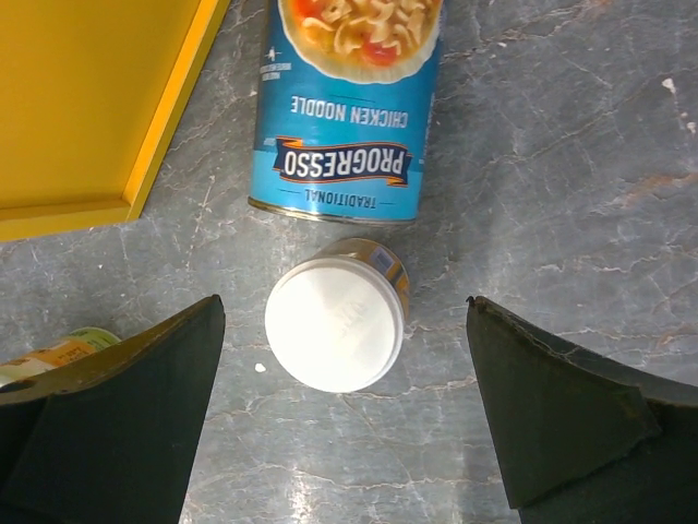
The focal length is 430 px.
### With pixel rows counted downward from the top edge, which has the smaller row number, the blue-labelled can near (347, 71) or the short white-lidded can near (335, 317)?
the blue-labelled can

### Moving your eyes downward from the top of the picture, which do you hit first: the blue-labelled can near (347, 71) or the short white-lidded can near (335, 317)?
the blue-labelled can

